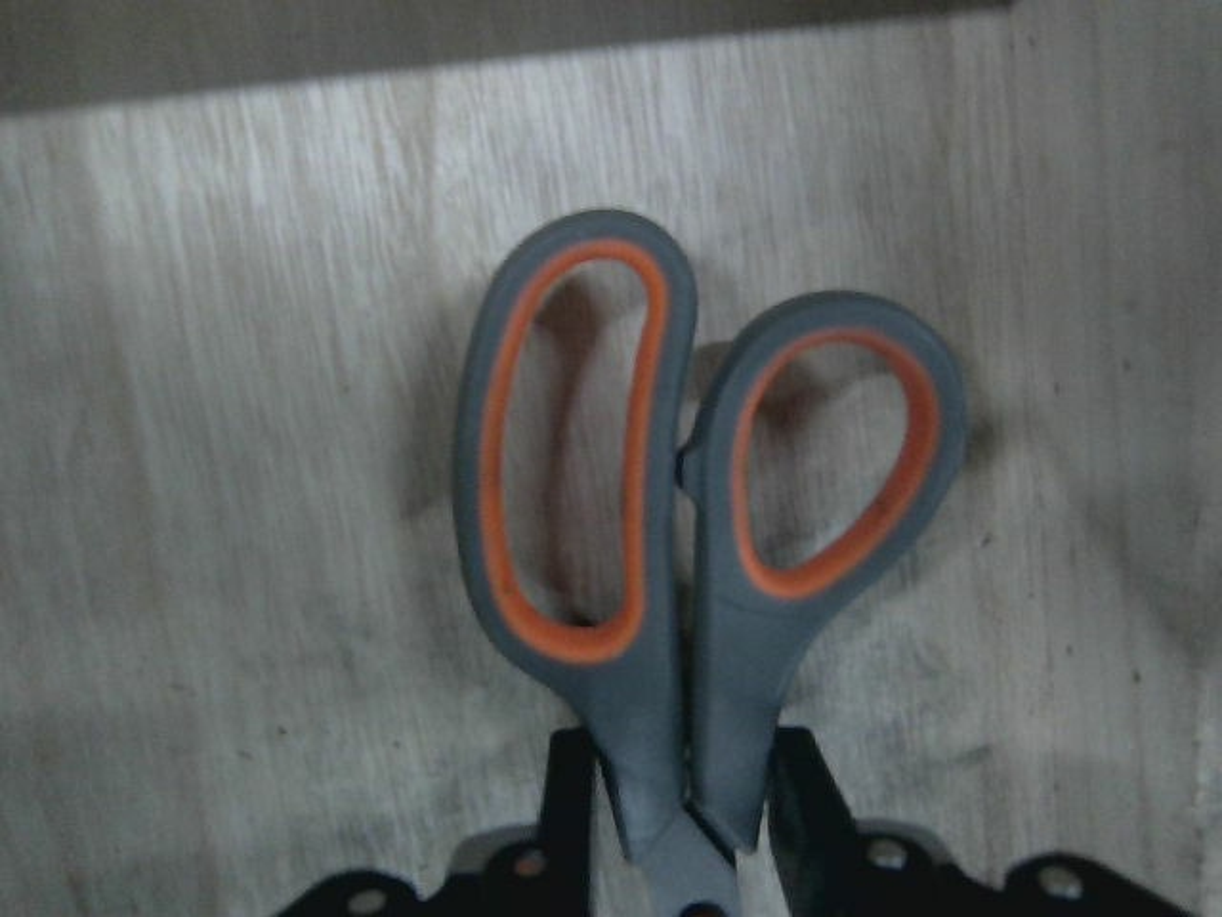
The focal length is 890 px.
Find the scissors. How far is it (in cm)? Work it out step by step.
Location: (684, 753)
Edge pixels: (454, 450), (817, 630)
Apparent size = √((817 − 454)² + (630 − 450)²) = 405 px
True size ≈ 6.4 cm
Depth = focal length × true size / apparent size = 890 × 6.4 / 405 = 14.1 cm
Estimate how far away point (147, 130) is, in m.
0.133
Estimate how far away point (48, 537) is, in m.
0.140
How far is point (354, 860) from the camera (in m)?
0.155
